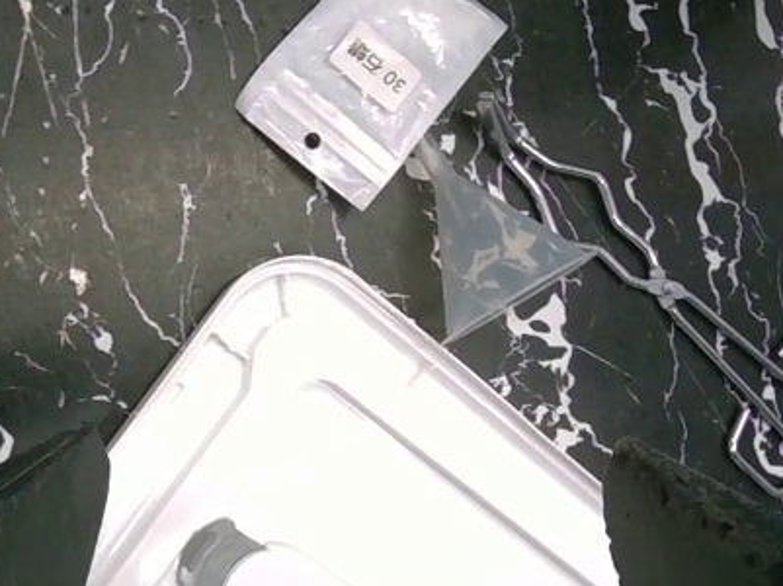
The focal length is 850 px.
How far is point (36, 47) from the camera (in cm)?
27.3
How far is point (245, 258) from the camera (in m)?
0.300
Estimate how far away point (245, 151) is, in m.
0.298
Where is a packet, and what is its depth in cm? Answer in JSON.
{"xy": [373, 65], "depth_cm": 30.0}
